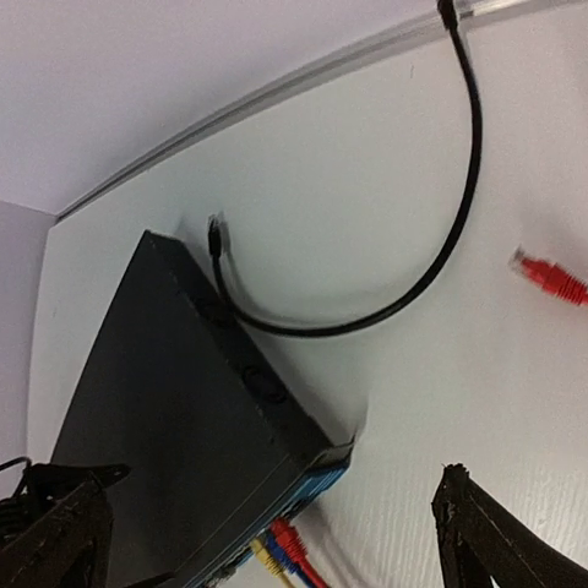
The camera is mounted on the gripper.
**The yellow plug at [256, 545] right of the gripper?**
nope

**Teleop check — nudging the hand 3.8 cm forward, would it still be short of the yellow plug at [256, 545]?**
yep

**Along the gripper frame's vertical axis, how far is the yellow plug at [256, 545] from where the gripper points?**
down by 18.4 cm

